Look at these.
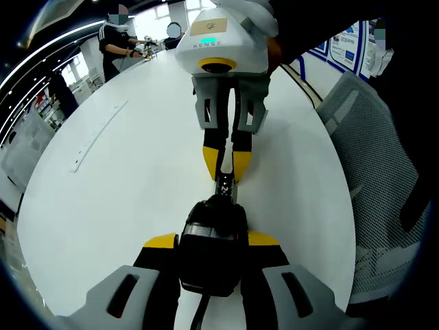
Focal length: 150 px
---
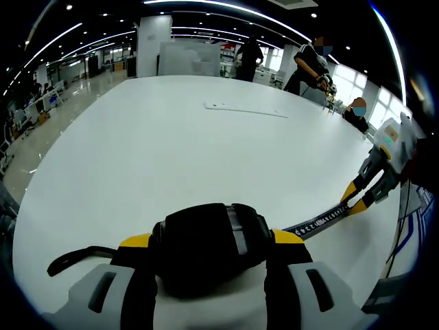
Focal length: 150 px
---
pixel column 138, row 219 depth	14.4 cm.
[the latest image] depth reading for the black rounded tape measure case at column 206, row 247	6.3 cm.
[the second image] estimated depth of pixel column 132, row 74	356.6 cm.
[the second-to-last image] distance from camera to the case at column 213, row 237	7.4 cm.
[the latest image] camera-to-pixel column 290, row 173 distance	24.5 cm.
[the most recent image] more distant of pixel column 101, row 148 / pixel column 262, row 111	Pixel column 262, row 111.
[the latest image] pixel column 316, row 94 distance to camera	108.9 cm.
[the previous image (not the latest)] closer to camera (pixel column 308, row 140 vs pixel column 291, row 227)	Pixel column 291, row 227.
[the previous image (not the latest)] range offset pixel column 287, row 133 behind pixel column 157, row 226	8.3 cm.
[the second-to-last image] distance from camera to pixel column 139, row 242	15.4 cm.
